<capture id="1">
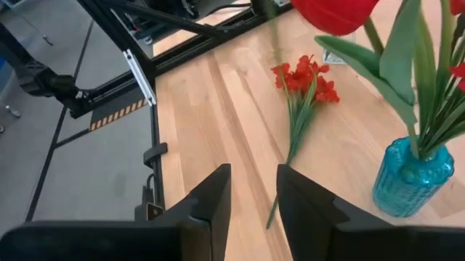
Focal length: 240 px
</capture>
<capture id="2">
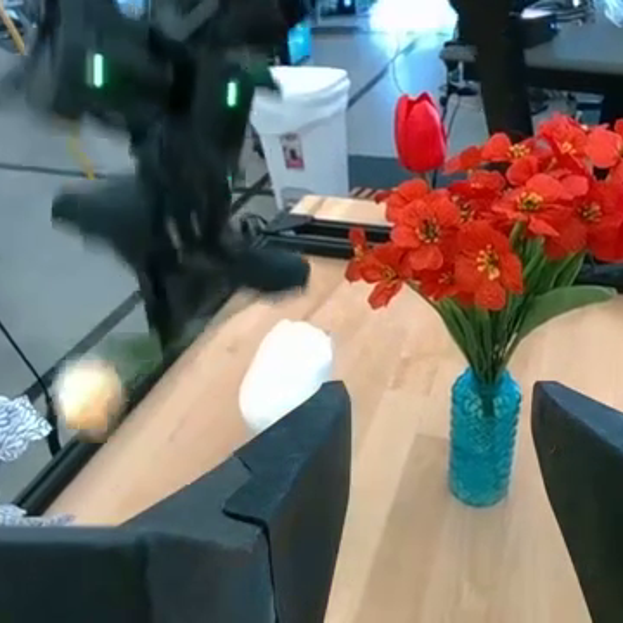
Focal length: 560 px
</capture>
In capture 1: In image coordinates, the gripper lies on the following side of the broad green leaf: left.
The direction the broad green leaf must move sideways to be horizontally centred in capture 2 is left.
